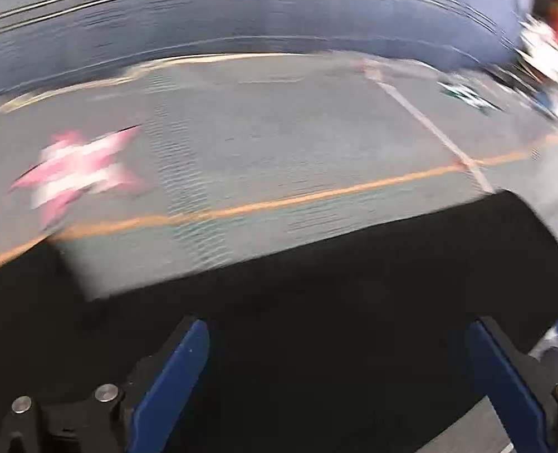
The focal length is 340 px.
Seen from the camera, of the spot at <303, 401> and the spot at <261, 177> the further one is the spot at <261, 177>.
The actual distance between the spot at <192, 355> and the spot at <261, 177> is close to 143 millimetres.
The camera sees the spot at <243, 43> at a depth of 350 millimetres.
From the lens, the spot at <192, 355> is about 101 millimetres away.
